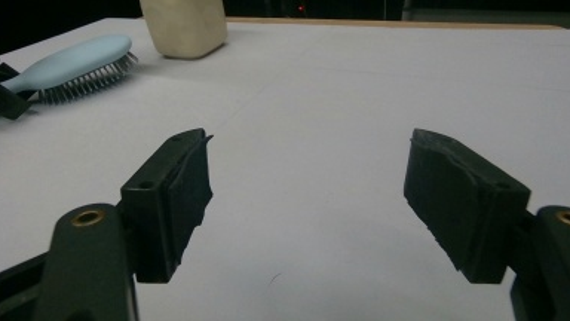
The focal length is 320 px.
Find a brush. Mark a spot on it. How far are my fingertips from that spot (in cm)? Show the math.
Where the fingertips would meet: at (307, 161), depth: about 11.2 cm
Brush: at (82, 70), depth: about 33.4 cm
Ahead = object depth - fingertip depth = 33.4 - 11.2 = 22.2 cm
Right of the fingertips: about -21.6 cm
Down from the fingertips: about -8.1 cm
Total distance = sqrt(ahead^2 + right^2 + down^2) = sqrt(22.2^2 + (-21.6)^2 + (-8.1)^2) = 32.0 cm
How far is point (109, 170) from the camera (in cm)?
23.5
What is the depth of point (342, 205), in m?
0.183
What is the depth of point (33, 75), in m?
0.328
